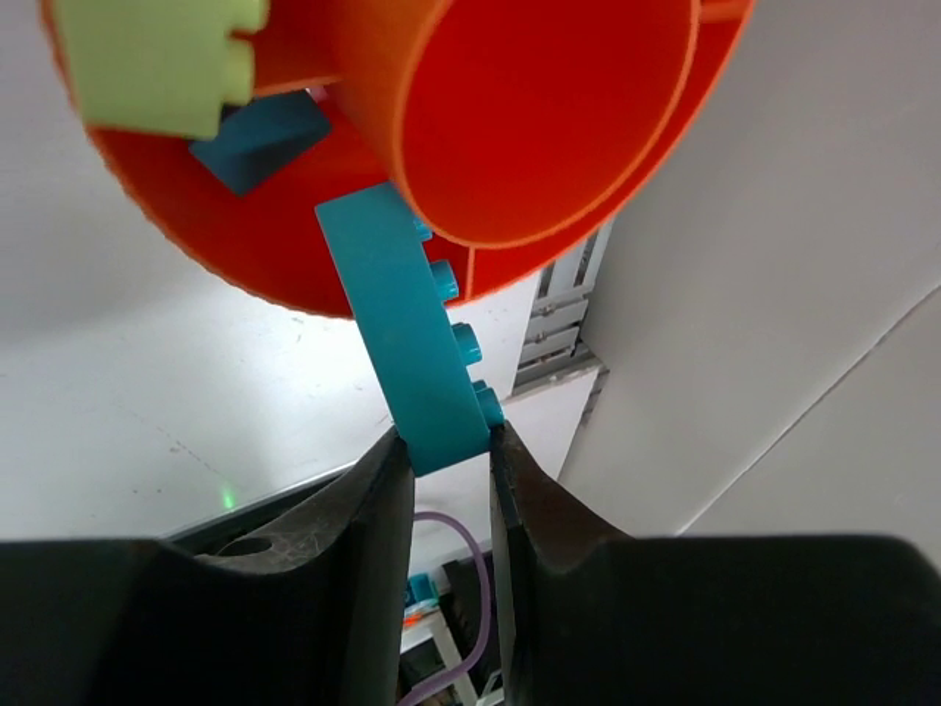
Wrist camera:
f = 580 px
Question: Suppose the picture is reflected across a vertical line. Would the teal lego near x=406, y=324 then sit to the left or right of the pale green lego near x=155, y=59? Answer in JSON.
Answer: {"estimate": "left"}

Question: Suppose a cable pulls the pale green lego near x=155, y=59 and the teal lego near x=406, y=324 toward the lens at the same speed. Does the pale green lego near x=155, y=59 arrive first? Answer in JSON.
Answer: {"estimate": "yes"}

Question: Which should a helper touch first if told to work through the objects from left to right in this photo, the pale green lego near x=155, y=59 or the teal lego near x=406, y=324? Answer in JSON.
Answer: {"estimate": "the pale green lego"}

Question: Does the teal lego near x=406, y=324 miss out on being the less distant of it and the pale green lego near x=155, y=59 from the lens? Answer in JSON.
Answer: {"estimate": "yes"}

